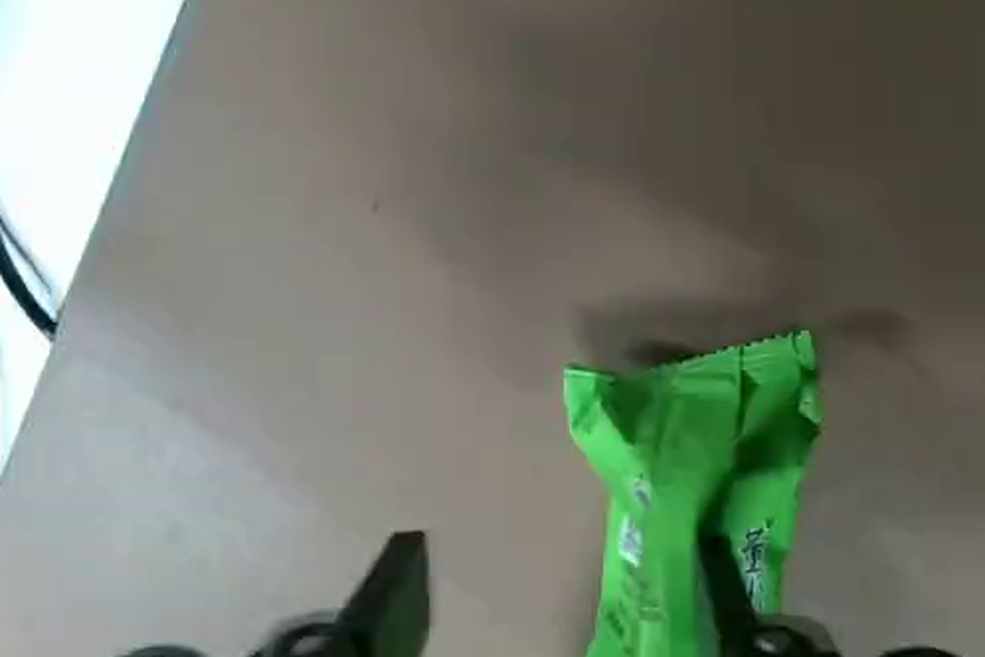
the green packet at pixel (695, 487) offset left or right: 0.027 metres right
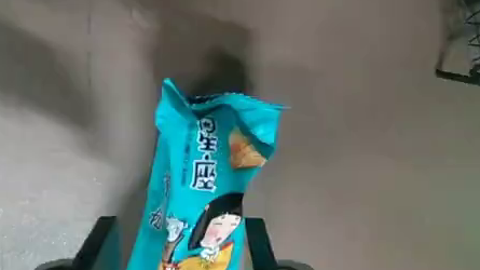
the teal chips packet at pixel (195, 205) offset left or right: 0.004 metres right
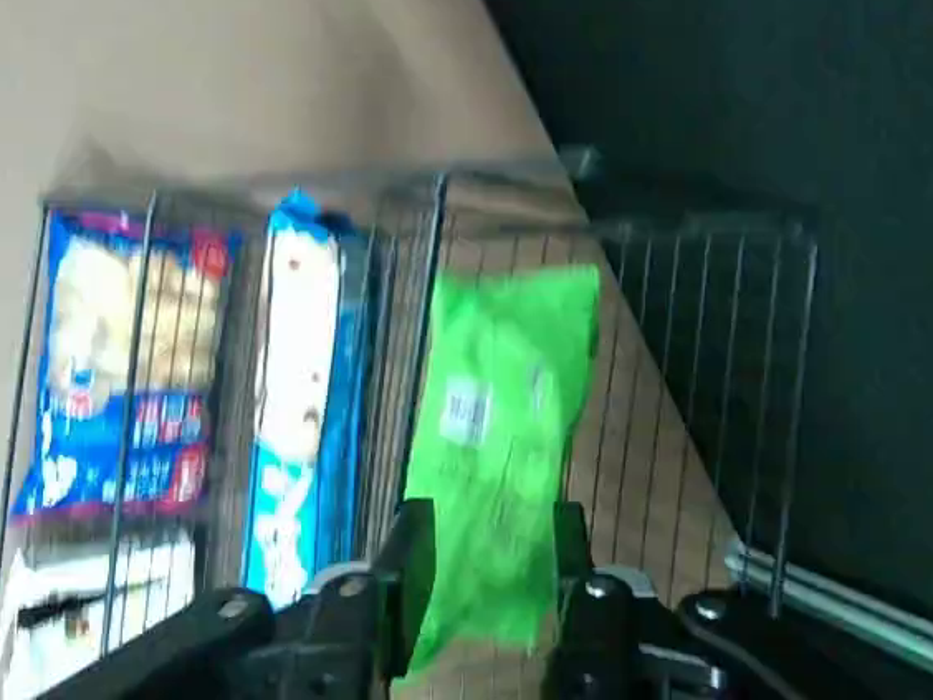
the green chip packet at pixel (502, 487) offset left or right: 0.001 metres right
